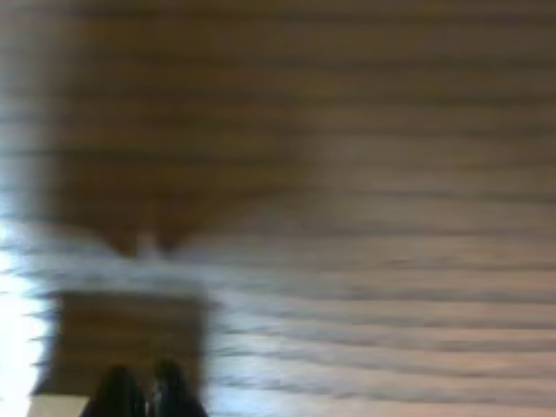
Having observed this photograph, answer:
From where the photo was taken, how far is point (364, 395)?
0.130m

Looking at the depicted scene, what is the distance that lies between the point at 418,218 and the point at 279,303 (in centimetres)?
2.6

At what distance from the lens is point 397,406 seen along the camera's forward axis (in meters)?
0.131

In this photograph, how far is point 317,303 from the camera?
0.405ft

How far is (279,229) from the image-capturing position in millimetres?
119

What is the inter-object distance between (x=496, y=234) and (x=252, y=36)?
5.1 centimetres

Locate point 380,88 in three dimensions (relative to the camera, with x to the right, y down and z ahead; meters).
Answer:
(0.015, -0.018, 0.115)

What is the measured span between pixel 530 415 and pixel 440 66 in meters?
0.062

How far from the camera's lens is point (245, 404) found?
127 millimetres

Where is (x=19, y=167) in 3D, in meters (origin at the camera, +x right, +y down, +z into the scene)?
(-0.040, -0.006, 0.108)

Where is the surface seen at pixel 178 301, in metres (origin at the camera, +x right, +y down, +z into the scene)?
(-0.017, 0.015, 0.119)

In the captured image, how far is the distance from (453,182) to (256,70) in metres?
0.036

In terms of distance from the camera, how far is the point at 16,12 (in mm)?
102

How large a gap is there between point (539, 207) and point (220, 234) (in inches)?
1.98

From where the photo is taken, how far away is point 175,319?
120 millimetres

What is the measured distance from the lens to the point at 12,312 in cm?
11.5

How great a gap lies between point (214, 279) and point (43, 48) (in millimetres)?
46

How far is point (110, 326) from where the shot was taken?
11.9cm
